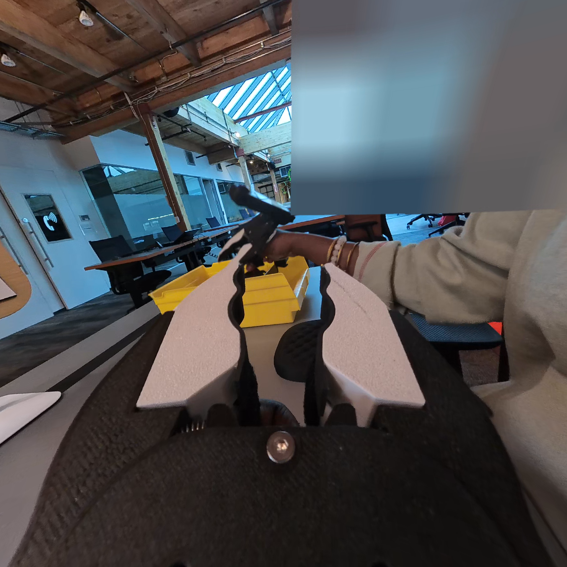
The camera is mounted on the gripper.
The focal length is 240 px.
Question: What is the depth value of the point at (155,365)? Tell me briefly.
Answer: Looks like 0.07 metres.

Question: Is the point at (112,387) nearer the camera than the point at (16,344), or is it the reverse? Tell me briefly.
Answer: Going with the point at (112,387).

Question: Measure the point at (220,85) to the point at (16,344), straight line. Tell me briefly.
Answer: Roughly 4.65 metres.

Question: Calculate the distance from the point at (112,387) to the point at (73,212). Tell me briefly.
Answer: Somewhere around 6.15 metres.

